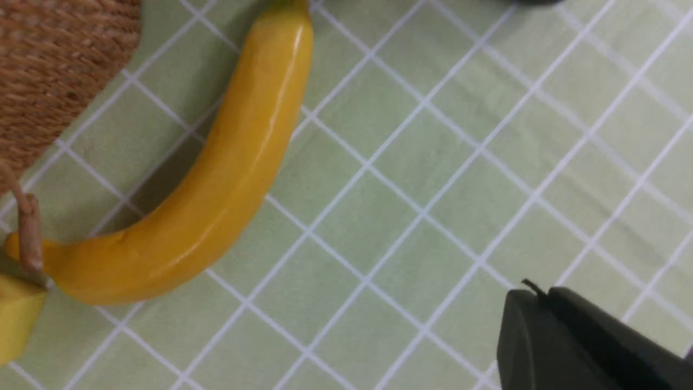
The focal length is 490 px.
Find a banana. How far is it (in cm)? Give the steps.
Position in the image: (233, 163)
Opposite edges: (82, 301), (311, 61)
Apparent size = √((311 − 82)² + (301 − 61)²) = 332 px
True size ≈ 14.4 cm
Distance = focal length × true size / apparent size = 490 × 14.4 / 332 = 21.3 cm
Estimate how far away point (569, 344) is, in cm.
9.2
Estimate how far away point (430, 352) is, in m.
0.25
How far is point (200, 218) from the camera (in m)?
0.21
